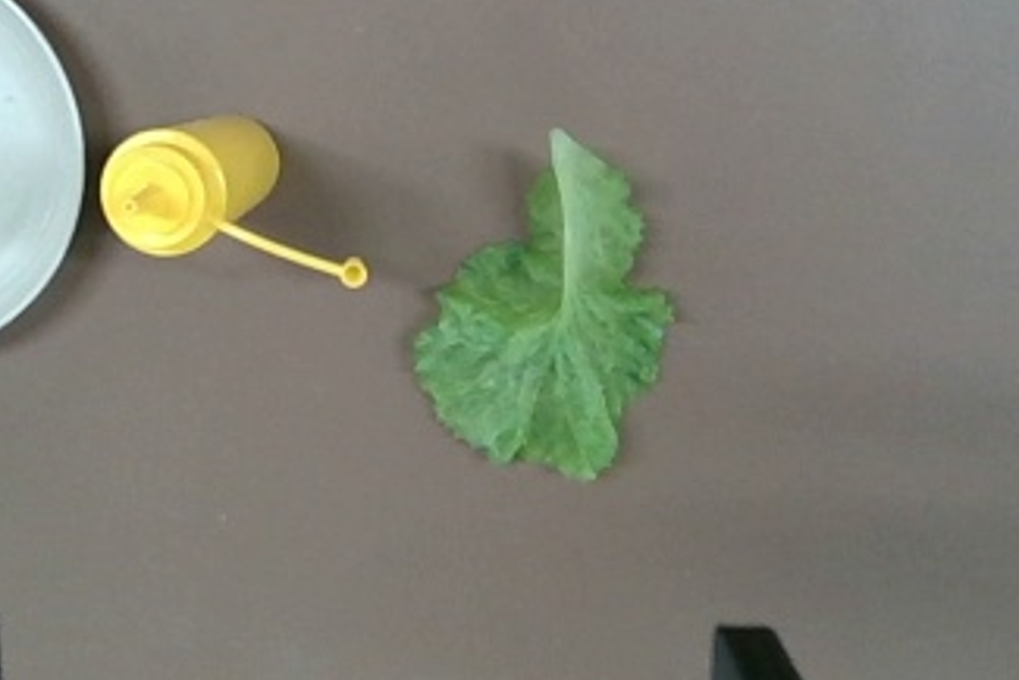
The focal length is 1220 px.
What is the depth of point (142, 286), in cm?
60.0
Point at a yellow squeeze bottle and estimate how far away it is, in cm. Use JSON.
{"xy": [177, 189], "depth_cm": 44.2}
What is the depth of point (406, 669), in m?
0.625
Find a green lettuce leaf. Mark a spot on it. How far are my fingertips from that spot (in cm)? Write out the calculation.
Where the fingertips would meet: pixel (366, 653), depth ≈ 16.4 cm
Green lettuce leaf: pixel (534, 361), depth ≈ 58.1 cm
Forward = object depth - fingertip depth = 58.1 - 16.4 = 41.7 cm
Right of the fingertips ≈ 5.3 cm
Down from the fingertips ≈ 1.2 cm
Straight-line distance = √(forward² + right² + down²) = √(41.7² + 5.3² + 1.2²) = 42.1 cm
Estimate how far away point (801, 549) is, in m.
0.611
